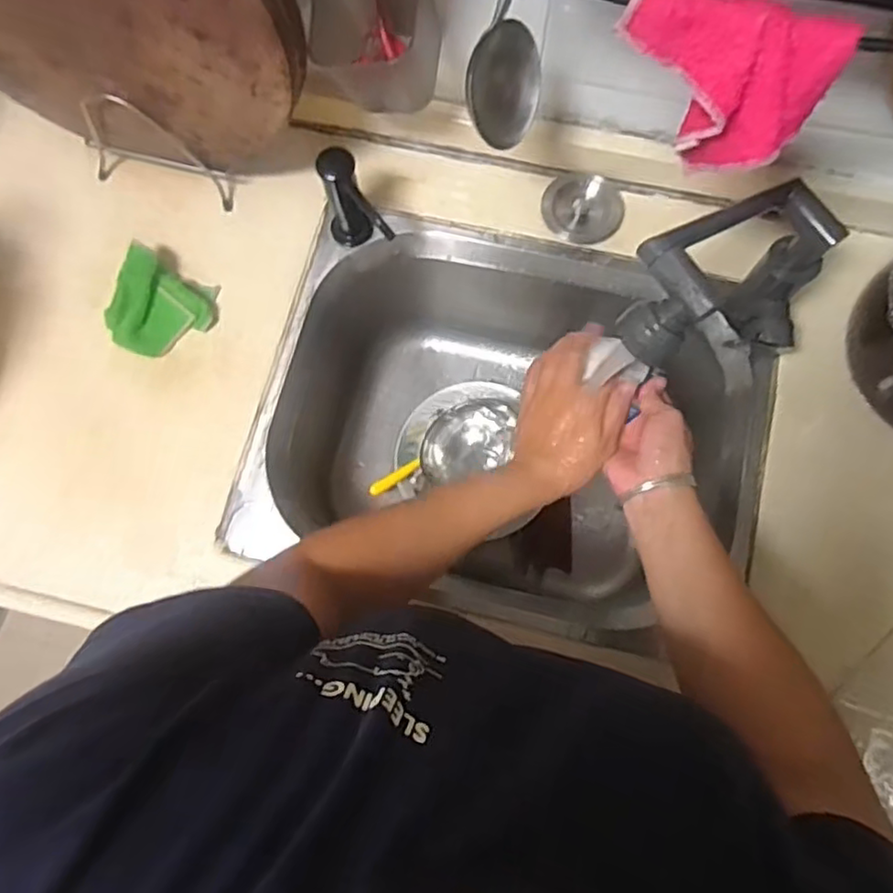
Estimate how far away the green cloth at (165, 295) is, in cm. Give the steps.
Opposite edges: (116, 278), (218, 320)
True size ~ 11.5 cm
Size in pixels = sqrt((218 - 116)**2 + (320 - 278)**2) = 110 px
Focal length ~ 660 px
Distance = focal length * true size / size in pixels = 660 * 11.5 / 110 = 69.0 cm
